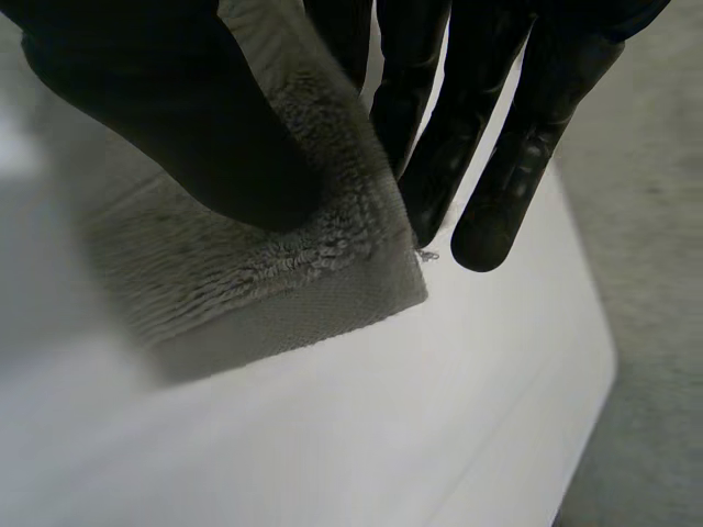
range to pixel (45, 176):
17.3 centimetres.
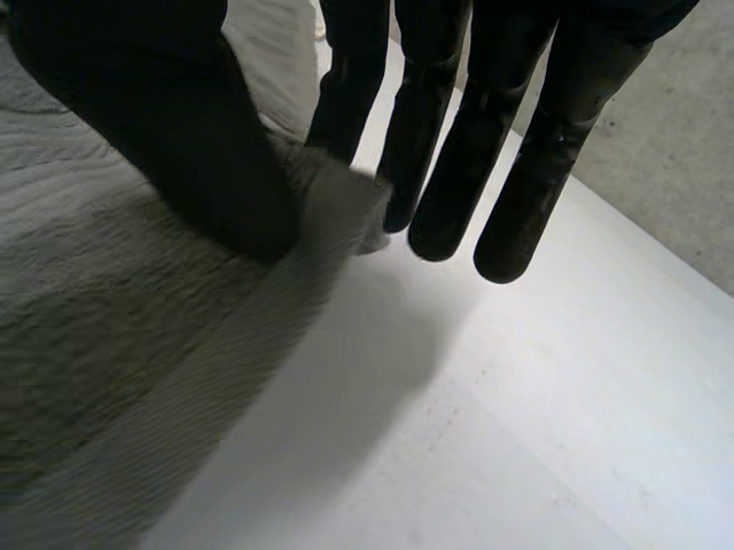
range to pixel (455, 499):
11.9 centimetres.
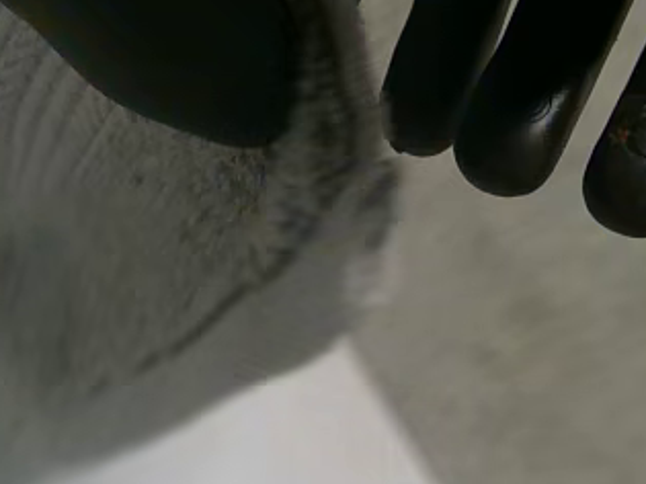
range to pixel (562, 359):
67.1 centimetres.
